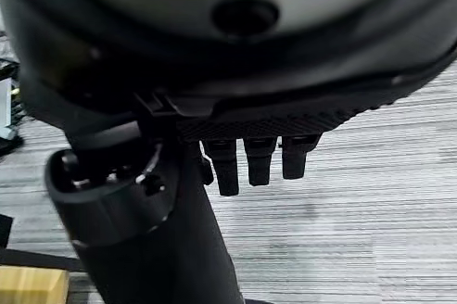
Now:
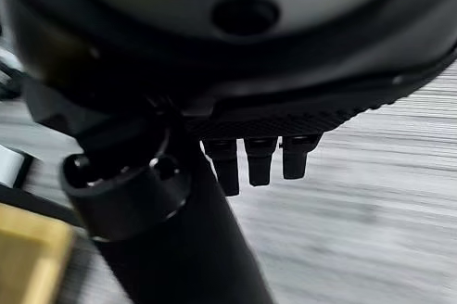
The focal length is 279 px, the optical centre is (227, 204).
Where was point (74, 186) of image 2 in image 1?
on the gripper
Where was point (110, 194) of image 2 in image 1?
on the gripper
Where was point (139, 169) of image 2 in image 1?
on the gripper
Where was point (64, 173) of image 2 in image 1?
on the gripper
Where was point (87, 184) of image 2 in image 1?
on the gripper
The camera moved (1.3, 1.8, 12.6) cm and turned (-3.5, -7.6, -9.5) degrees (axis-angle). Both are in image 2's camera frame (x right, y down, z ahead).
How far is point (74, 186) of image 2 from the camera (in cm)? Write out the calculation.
Match in image 1: it moves with the camera, so can't triangulate
Depth ≈ 6.0 cm
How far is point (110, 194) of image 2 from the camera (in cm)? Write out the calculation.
Match in image 1: it moves with the camera, so can't triangulate
Depth ≈ 5.6 cm
